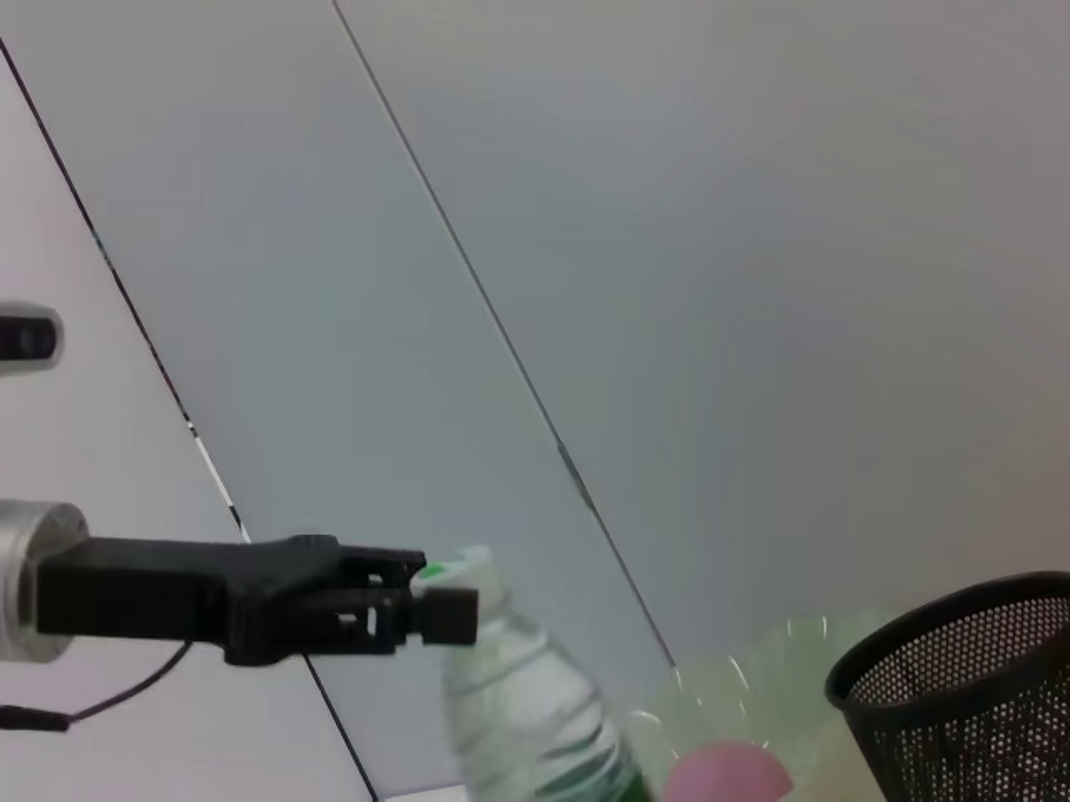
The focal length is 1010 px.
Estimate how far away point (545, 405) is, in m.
0.649
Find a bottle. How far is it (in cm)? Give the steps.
Location: (532, 734)
Edge pixels: (447, 723), (576, 666)
Size in pixels = √((576 - 447)² + (723 - 666)²) = 141 px
Actual size ≈ 4.9 cm
Depth = focal length · actual size / size in pixels = 1010 · 4.9 / 141 = 35.1 cm
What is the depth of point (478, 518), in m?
0.721
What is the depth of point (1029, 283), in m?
0.450
